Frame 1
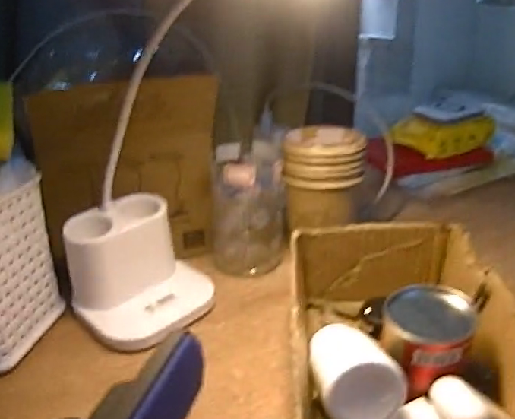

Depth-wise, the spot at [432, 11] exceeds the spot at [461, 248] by 197.6 cm.
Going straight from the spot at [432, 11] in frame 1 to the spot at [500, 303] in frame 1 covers 247.2 cm.
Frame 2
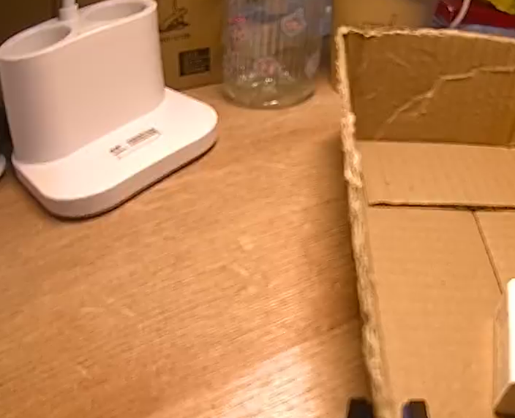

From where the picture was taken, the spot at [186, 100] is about 25.7 cm away.
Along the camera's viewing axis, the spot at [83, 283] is 16.9 cm out.
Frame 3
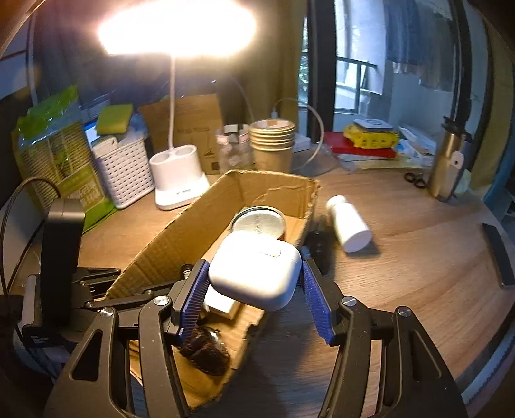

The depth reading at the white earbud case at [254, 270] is 10.1 cm.
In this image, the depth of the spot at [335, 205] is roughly 25.8 cm.
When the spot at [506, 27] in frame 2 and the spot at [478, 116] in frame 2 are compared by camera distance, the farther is the spot at [506, 27] in frame 2.
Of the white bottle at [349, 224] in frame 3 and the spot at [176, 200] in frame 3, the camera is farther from the spot at [176, 200] in frame 3.
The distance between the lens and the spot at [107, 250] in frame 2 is 18.3 cm.
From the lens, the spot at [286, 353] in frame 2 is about 14.1 cm away.
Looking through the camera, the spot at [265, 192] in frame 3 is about 28.2 cm away.
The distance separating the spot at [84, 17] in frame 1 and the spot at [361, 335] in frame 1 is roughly 38.3 cm.
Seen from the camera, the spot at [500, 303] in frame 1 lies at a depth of 24.9 cm.
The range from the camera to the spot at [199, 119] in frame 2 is 23.9 cm.
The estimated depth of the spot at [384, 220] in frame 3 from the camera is 27.0 cm.
